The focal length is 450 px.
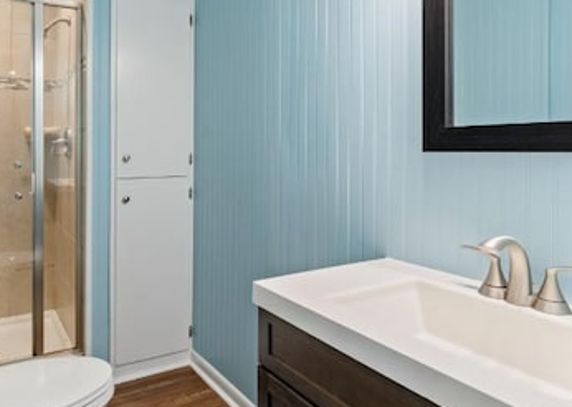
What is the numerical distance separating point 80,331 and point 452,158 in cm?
193

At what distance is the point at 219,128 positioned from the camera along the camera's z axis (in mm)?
2202

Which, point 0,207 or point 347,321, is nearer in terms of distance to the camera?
point 347,321

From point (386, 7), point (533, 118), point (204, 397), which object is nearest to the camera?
point (533, 118)

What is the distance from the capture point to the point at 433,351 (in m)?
0.80

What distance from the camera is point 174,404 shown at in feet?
6.71

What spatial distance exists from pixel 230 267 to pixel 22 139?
1309 millimetres

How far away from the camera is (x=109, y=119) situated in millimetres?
2165

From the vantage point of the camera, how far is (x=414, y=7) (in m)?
1.33

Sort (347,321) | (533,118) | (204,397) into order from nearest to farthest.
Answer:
(347,321)
(533,118)
(204,397)

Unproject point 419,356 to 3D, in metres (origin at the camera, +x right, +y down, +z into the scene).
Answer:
(0.20, 0.24, 0.77)

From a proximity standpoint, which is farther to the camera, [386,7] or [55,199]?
[55,199]

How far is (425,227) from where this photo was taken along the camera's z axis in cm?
133

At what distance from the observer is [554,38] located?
44.0 inches

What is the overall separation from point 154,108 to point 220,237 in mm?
760

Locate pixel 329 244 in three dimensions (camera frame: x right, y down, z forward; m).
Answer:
(0.14, 0.14, 1.62)

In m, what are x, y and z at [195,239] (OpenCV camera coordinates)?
(-0.50, 0.20, 2.41)

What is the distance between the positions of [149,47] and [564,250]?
196cm

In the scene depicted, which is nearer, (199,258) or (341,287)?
(341,287)

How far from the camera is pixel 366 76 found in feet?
4.83

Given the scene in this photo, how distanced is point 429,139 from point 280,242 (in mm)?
739

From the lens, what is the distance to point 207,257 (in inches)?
90.7

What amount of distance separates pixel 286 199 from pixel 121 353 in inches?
48.1
